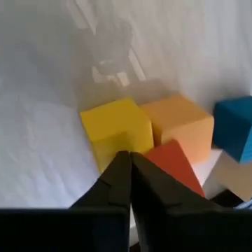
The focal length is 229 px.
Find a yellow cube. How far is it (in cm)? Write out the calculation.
Pixel: (116, 131)
Endpoints: (90, 142), (150, 121)
Size in the image = √((150 − 90)² + (142 − 121)²) = 64 px
True size ≈ 3.2 cm
Distance from the camera = focal length × true size / size in the image = 229 × 3.2 / 64 = 11.5 cm
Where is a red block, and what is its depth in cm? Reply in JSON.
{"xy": [178, 166], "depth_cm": 11.5}
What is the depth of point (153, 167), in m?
0.09
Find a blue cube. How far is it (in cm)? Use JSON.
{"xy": [250, 129], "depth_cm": 13.0}
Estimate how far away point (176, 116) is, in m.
0.13
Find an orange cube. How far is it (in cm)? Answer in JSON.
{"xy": [181, 129], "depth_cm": 12.1}
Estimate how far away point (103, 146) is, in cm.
11.3
